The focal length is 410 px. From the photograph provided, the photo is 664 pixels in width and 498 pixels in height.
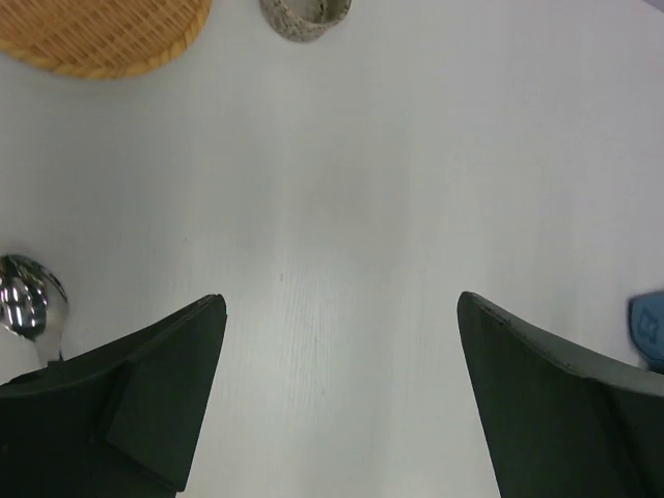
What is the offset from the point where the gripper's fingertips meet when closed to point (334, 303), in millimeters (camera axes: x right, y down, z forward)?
(-3, 30, 226)

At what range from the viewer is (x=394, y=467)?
41.2 cm

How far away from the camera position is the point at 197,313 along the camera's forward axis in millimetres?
121

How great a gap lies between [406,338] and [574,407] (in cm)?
34.6

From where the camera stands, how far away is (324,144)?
1.205ft

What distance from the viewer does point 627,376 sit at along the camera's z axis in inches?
2.85

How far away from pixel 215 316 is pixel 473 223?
37.1 centimetres

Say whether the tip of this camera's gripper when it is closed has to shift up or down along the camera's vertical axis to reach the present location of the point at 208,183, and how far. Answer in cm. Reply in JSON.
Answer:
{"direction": "up", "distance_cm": 7.2}

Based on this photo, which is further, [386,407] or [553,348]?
[386,407]

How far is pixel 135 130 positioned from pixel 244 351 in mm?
192

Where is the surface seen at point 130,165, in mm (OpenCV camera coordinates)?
(-153, -62, 298)

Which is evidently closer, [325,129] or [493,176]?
[325,129]

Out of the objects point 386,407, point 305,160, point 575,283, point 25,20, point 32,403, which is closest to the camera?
point 32,403

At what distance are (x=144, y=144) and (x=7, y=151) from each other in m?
0.084

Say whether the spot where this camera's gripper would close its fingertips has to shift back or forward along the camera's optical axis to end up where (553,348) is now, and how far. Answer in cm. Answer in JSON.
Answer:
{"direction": "back", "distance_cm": 5.9}

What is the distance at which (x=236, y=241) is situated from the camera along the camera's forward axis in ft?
1.095

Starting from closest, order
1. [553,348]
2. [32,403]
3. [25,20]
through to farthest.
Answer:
[32,403], [553,348], [25,20]

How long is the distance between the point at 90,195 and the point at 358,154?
0.224 meters

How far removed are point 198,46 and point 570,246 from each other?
49.1 centimetres

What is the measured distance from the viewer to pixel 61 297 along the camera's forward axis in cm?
27.9

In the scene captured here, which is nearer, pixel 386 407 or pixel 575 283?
pixel 386 407

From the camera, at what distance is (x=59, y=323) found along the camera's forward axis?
27.9 centimetres

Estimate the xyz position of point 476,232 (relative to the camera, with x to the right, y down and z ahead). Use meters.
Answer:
(0.156, -0.019, 0.452)

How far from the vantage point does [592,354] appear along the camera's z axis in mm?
87

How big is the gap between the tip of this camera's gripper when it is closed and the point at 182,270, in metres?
0.207

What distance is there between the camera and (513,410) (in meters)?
0.100

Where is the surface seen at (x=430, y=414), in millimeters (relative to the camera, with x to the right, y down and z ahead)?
(99, 176, 430)
